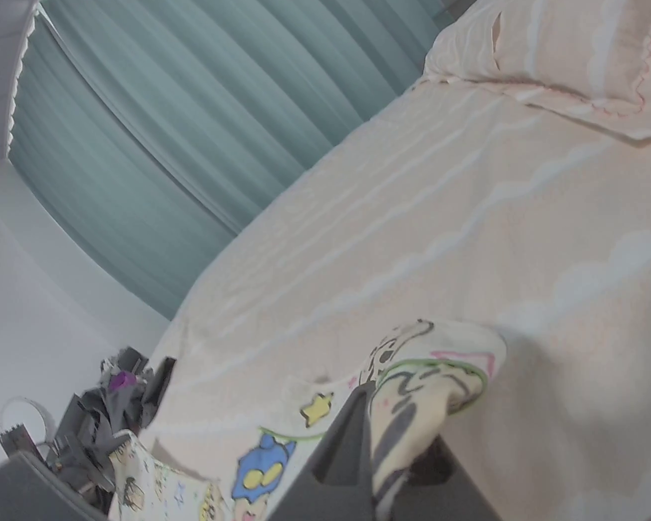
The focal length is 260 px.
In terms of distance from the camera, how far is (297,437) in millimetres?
128

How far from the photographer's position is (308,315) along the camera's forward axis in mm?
229

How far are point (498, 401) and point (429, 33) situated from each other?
1.425m

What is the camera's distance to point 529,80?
17.3 cm

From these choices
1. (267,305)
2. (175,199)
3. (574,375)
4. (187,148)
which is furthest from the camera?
(175,199)

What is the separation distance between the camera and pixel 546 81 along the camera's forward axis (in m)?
0.146

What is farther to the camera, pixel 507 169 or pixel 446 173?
pixel 446 173

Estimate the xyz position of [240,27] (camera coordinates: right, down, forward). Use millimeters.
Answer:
(-455, -1082, 947)

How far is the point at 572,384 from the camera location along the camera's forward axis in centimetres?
5.7

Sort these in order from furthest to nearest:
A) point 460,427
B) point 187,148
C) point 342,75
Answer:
point 187,148 > point 342,75 > point 460,427

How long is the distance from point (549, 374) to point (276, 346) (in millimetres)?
216

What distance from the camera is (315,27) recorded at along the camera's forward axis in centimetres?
91.7

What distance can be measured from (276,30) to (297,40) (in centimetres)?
11.5

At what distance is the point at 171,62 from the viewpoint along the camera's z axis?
1.071 m

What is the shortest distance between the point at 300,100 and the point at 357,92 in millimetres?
281

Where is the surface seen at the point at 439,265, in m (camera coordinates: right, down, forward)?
(0.069, 0.004, 0.145)

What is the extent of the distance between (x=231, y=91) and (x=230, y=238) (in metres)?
0.900

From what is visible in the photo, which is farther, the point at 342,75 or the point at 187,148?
the point at 187,148

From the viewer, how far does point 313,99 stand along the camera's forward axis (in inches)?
44.21

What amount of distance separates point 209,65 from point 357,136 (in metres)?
0.989

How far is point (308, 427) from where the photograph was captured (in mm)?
127

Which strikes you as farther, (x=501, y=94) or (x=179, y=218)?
(x=179, y=218)

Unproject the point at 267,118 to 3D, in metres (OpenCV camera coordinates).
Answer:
(-0.313, -0.710, 1.213)
